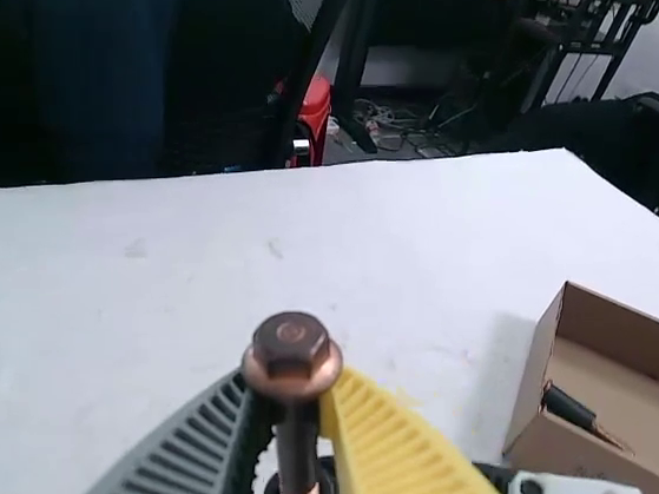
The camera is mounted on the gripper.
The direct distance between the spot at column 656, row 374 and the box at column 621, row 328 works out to 0.053 meters.
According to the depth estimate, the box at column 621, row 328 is 0.464 meters from the camera.
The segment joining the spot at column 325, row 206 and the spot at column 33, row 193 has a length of 0.287 meters.
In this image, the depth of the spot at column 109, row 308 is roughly 0.403 meters.
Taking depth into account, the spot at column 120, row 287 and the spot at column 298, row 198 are 0.217 meters apart.
